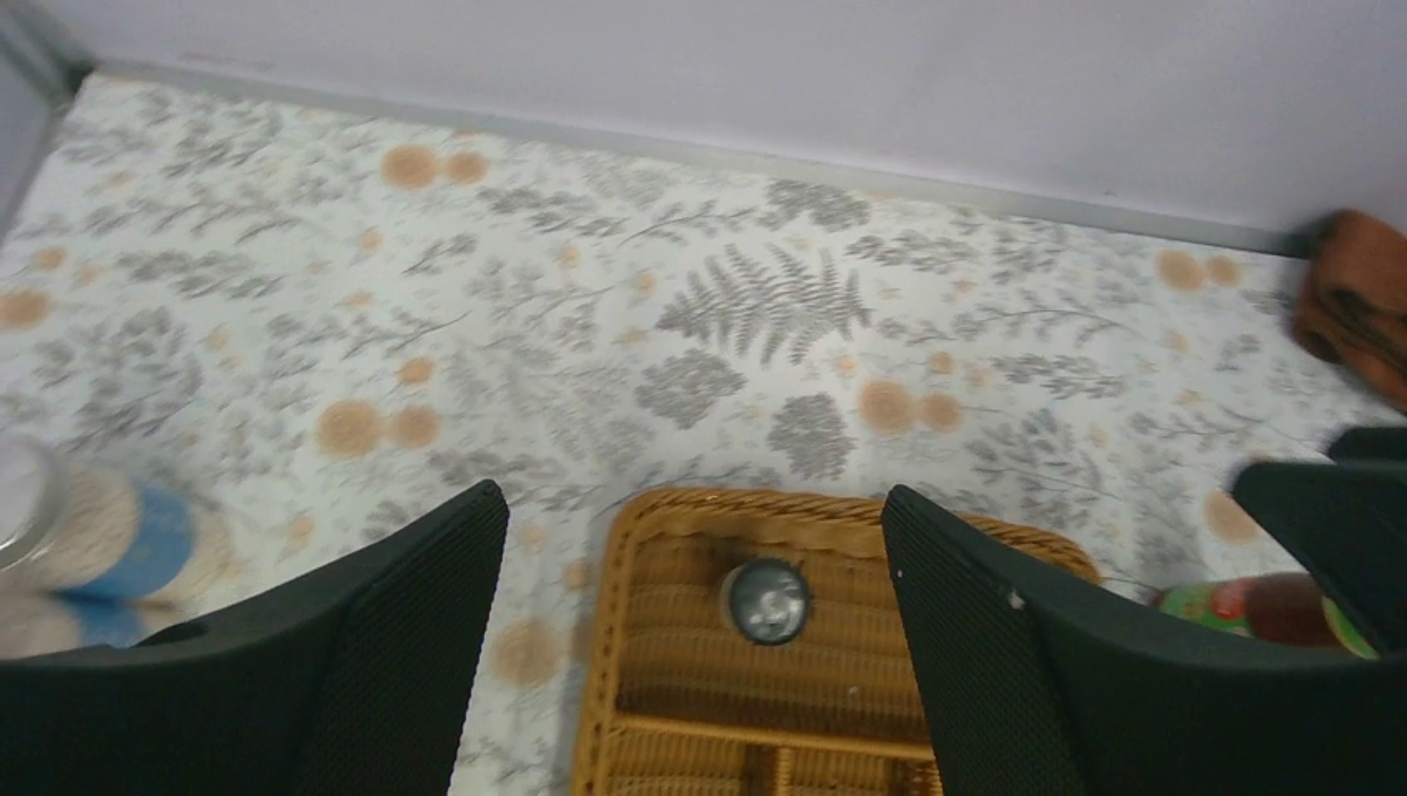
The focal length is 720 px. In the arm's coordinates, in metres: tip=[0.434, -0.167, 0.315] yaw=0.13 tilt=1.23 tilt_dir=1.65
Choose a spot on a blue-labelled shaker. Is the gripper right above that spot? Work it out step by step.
Blue-labelled shaker: pixel (103, 534)
Going straight down, the gripper lands at: (634, 607)
Gap right in the picture: about -0.245 m
Gap up in the picture: about 0.021 m
Picture right, in the arm's axes = (cos(yaw), sin(yaw)) = (cos(0.13), sin(0.13)) = (0.992, 0.130)
Picture up, in the arm's axes = (-sin(yaw), cos(yaw)) = (-0.130, 0.992)
Move = gap right * picture right + gap up * picture up = -0.245 * (0.992, 0.130) + 0.021 * (-0.130, 0.992) = (-0.246, -0.011) m
New position = tip + move = (0.434, -0.167) + (-0.246, -0.011) = (0.188, -0.178) m
Length of the move = sqrt((-0.246)^2 + (-0.011)^2) = 0.246 m
Lined up (within 0.02 m)? 0.246 >= 0.02, so no
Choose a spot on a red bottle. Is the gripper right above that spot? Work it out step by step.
Red bottle: pixel (1268, 607)
Going straight down, the gripper lands at: (634, 607)
Gap right in the picture: about 0.341 m
Gap up in the picture: about -0.004 m
Picture right, in the arm's axes = (cos(yaw), sin(yaw)) = (cos(0.13), sin(0.13)) = (0.992, 0.130)
Picture up, in the arm's axes = (-sin(yaw), cos(yaw)) = (-0.130, 0.992)
Move = gap right * picture right + gap up * picture up = 0.341 * (0.992, 0.130) + (-0.004) * (-0.130, 0.992) = (0.339, 0.040) m
New position = tip + move = (0.434, -0.167) + (0.339, 0.040) = (0.773, -0.127) m
Length of the move = sqrt(0.339^2 + 0.040^2) = 0.341 m
Lined up (within 0.02 m)? 0.341 >= 0.02, so no
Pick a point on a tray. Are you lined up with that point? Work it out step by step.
Tray: pixel (601, 664)
Going straight down, the gripper lands at: (634, 607)
Gap right in the picture: about -0.018 m
Gap up in the picture: about -0.033 m
Picture right, in the arm's axes = (cos(yaw), sin(yaw)) = (cos(0.13), sin(0.13)) = (0.992, 0.130)
Picture up, in the arm's axes = (-sin(yaw), cos(yaw)) = (-0.130, 0.992)
Move = gap right * picture right + gap up * picture up = -0.018 * (0.992, 0.130) + (-0.033) * (-0.130, 0.992) = (-0.014, -0.035) m
New position = tip + move = (0.434, -0.167) + (-0.014, -0.035) = (0.420, -0.202) m
Length of the move = sqrt((-0.014)^2 + (-0.035)^2) = 0.038 m
Lined up (within 0.02 m)? 0.038 >= 0.02, so no
